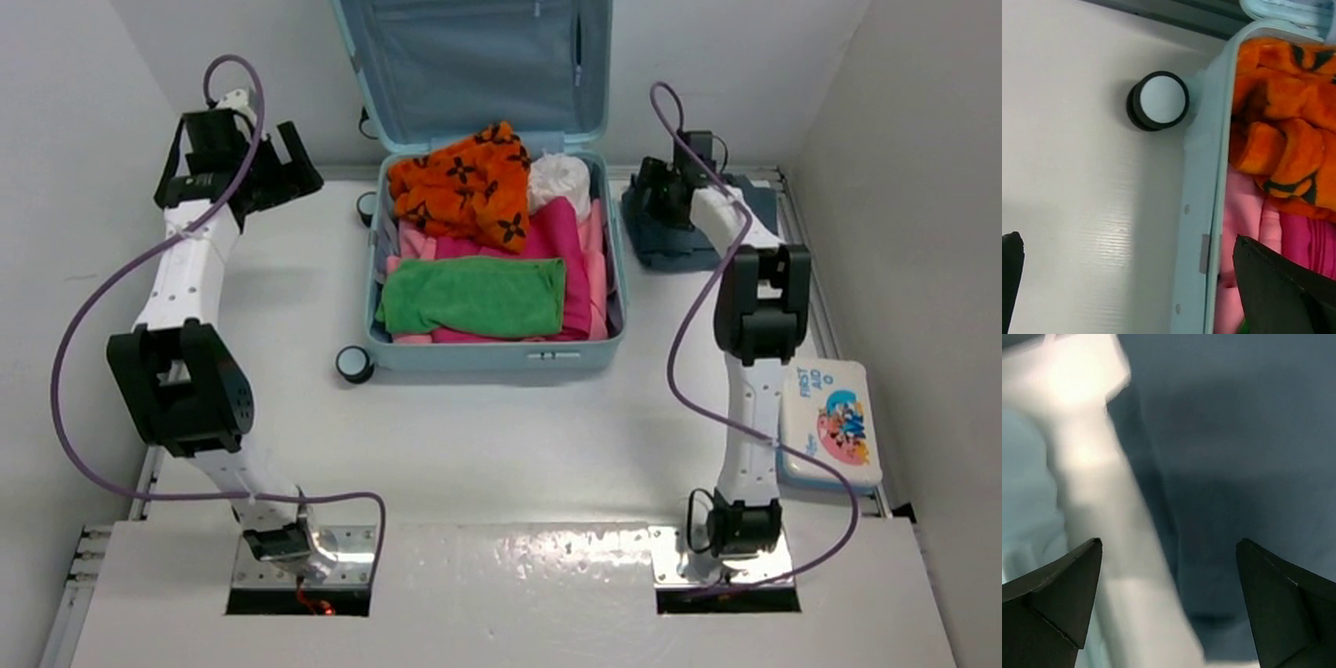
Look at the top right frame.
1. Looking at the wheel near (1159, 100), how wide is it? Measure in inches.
Around 2.6in, I'd say.
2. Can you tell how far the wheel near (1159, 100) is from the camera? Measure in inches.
Somewhere near 14.0in.
